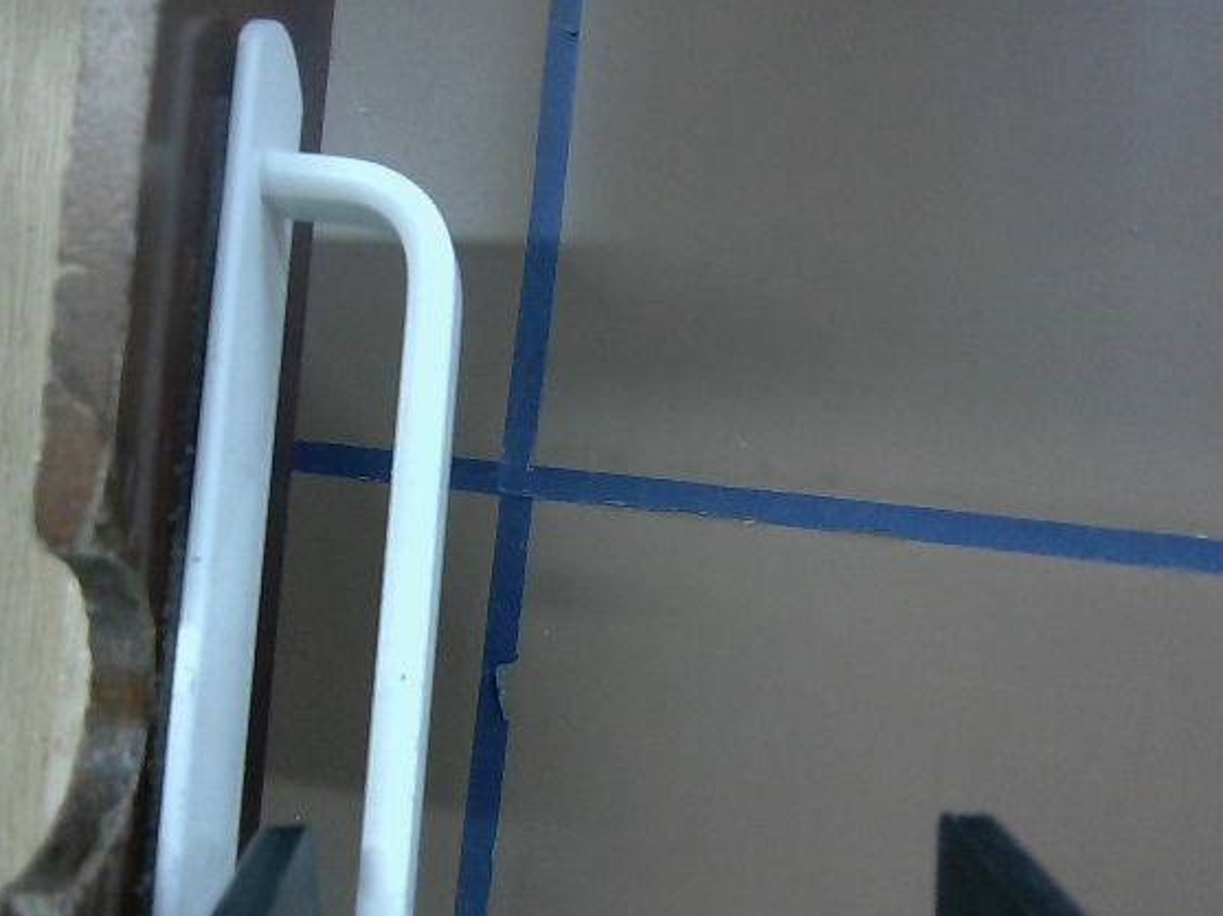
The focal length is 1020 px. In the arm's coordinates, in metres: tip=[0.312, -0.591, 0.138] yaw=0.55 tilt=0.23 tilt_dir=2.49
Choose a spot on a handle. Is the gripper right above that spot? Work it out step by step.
Handle: at (411, 598)
Going straight down, the gripper lands at: (628, 725)
Error right in the image ≈ -0.028 m
Error up in the image ≈ 0.040 m
Image right, in the arm's axes = (cos(yaw), sin(yaw)) = (cos(0.55), sin(0.55)) = (0.853, 0.523)
Image up, in the arm's axes = (-sin(yaw), cos(yaw)) = (-0.523, 0.853)
Move = error right × image right + error up × image up = -0.028 × (0.853, 0.523) + 0.040 × (-0.523, 0.853) = (-0.045, 0.019) m
Target = tip + move = (0.312, -0.591) + (-0.045, 0.019) = (0.267, -0.572) m
Distance to move = √((-0.045)² + 0.019²) = 0.049 m
Lined up (within 0.02 m)? 0.049 ≥ 0.02, so no
